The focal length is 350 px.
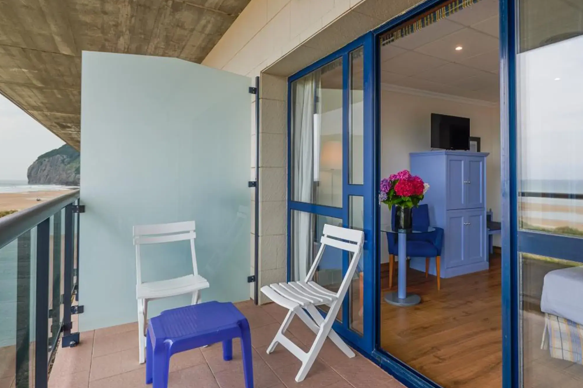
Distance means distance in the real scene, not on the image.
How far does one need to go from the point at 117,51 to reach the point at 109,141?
274cm

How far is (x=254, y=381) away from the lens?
2286 millimetres

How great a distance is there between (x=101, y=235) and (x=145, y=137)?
0.88 m

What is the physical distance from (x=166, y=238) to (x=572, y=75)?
9.47 feet

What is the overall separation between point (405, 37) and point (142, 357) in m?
3.47

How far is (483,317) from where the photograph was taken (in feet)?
10.3

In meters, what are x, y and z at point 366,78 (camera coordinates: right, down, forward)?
(0.54, -0.82, 2.40)

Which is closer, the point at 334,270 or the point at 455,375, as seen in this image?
the point at 455,375

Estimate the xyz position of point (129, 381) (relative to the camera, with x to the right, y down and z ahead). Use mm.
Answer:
(-975, 1141, 2384)

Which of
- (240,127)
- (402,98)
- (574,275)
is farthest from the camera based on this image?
(402,98)

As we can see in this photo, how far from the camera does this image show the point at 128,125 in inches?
123

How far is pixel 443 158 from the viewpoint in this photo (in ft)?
14.9

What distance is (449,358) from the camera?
2444mm

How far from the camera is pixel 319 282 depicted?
3069 mm

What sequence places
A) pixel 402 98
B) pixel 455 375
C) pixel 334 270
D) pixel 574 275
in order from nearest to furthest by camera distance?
pixel 574 275
pixel 455 375
pixel 334 270
pixel 402 98

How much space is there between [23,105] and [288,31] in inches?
351

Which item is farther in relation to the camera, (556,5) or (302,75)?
(302,75)

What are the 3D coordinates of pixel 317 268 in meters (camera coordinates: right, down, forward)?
(0.24, 0.62, 3.02)

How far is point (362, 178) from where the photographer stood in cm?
252

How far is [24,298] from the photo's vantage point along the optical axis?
169 centimetres

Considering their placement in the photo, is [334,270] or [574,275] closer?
[574,275]

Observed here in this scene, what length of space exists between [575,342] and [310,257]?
2163 millimetres

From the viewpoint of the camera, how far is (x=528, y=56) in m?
1.39
